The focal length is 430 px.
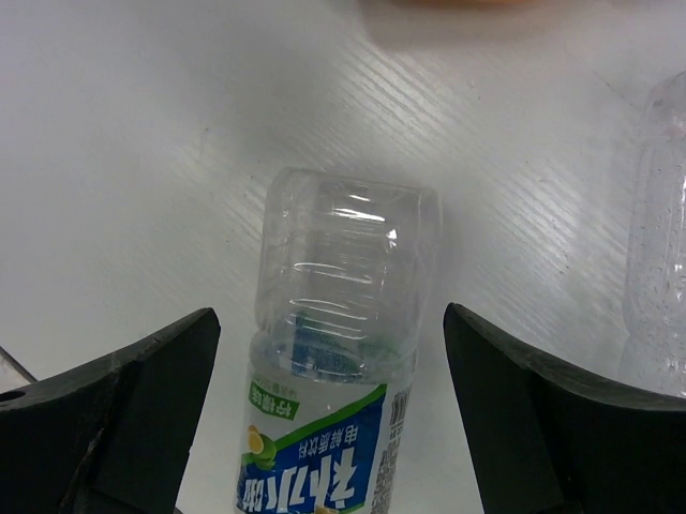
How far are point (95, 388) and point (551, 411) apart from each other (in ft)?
0.272

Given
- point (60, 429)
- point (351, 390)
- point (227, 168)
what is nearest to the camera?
point (60, 429)

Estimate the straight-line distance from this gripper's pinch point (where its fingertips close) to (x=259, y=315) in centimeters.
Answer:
7.6

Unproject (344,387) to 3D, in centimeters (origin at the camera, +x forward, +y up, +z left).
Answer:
(14.3, -4.3, 0.0)

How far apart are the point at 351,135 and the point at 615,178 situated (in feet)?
0.365

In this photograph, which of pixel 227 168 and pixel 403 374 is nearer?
pixel 403 374

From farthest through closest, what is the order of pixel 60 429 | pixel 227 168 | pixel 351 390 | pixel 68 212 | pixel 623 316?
1. pixel 68 212
2. pixel 227 168
3. pixel 623 316
4. pixel 351 390
5. pixel 60 429

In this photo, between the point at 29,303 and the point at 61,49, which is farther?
the point at 29,303

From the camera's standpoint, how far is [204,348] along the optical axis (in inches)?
5.30

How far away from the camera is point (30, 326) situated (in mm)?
247

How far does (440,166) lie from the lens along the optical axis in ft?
0.603

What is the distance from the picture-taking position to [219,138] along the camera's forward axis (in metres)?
0.203

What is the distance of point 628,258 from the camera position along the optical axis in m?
0.174

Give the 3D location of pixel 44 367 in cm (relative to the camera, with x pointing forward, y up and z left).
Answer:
(25.0, -6.4, 18.0)

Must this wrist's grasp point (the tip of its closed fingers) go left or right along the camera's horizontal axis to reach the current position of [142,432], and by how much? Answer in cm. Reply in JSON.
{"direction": "left", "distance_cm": 4.0}

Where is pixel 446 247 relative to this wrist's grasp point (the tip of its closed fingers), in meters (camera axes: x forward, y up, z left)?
(0.040, 0.025, -0.050)

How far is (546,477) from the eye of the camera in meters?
0.073

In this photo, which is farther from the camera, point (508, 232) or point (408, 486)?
point (408, 486)

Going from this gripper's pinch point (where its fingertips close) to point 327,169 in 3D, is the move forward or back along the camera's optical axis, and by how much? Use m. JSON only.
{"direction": "forward", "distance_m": 0.046}

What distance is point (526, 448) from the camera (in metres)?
0.080

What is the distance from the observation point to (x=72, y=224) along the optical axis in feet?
0.751

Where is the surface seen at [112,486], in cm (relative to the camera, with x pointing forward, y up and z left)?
(8.3, -4.5, 4.6)

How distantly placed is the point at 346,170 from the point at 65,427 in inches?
5.85

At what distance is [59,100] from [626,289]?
287mm

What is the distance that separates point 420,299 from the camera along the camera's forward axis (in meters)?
0.191

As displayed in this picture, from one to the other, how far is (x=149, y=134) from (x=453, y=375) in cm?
18.2

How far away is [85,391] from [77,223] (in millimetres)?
184
